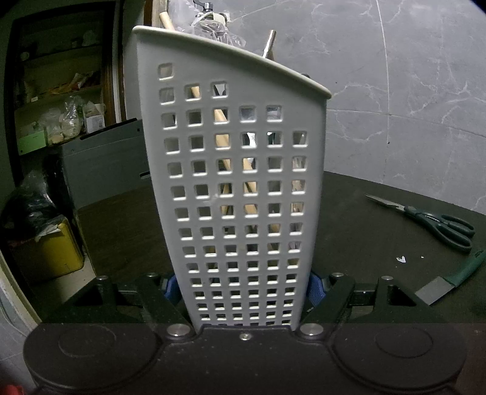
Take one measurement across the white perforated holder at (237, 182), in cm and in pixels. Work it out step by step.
Physical size ≈ 5.9 cm
Edge pixels: (151, 176), (322, 180)
Apparent size = √((322 - 151)² + (180 - 176)²) = 171 px
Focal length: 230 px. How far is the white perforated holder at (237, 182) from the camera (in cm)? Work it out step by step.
Depth = focal length · physical size / apparent size = 230 · 5.9 / 171 = 7.9 cm
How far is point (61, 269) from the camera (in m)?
1.079
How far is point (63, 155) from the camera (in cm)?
70.2
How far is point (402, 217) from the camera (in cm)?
26.5
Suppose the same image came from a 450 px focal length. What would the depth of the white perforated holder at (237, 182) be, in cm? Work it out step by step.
Depth = focal length · physical size / apparent size = 450 · 5.9 / 171 = 15.5 cm
